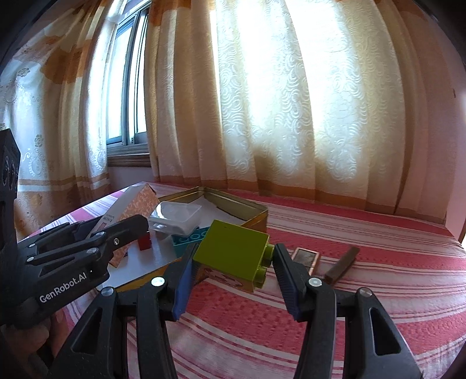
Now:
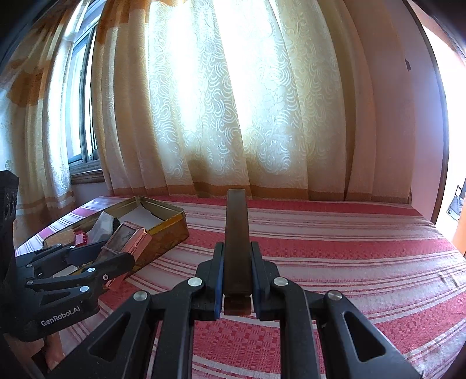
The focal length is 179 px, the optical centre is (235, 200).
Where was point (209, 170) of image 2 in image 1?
[276, 169]
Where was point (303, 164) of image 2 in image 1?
[366, 176]
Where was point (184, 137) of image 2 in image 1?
[251, 132]
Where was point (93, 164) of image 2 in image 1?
[134, 148]
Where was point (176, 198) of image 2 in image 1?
[236, 193]
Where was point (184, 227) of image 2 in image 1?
[264, 226]
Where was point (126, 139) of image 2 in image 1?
[186, 125]
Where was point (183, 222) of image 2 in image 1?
[265, 221]
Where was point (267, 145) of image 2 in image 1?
[337, 153]
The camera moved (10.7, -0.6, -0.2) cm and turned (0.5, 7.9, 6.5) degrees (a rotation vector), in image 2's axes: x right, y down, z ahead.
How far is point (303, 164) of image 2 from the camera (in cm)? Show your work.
In image 1: (366, 176)
Lens distortion: too large to triangulate
Estimated depth ≈ 40.8 cm
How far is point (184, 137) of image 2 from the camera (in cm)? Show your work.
In image 1: (251, 132)
Lens distortion: too large to triangulate
Estimated depth ≈ 48.4 cm
